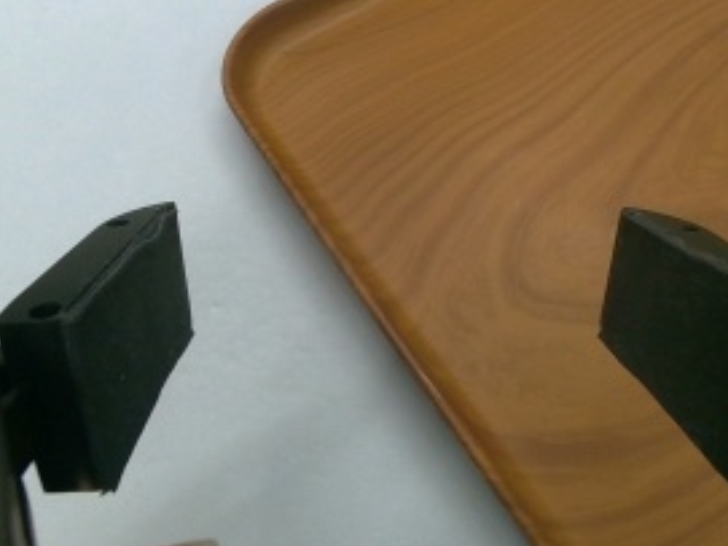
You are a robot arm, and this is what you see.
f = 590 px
Input: How far does the camera sit from the tray at (624, 108) in inches? Round it. Use a full sentence.
Output: The camera depth at the tray at (624, 108) is 7 inches.
Input: What is the distance between the camera and pixel (98, 130) in inches? Round it. Use a full sentence.
Output: Measured from the camera, pixel (98, 130) is 8 inches away.
Input: Distance from the tray at (624, 108) to pixel (323, 133) in inches? Round it. Use a full sentence.
Output: Measured point to point, pixel (323, 133) and the tray at (624, 108) are 4 inches apart.
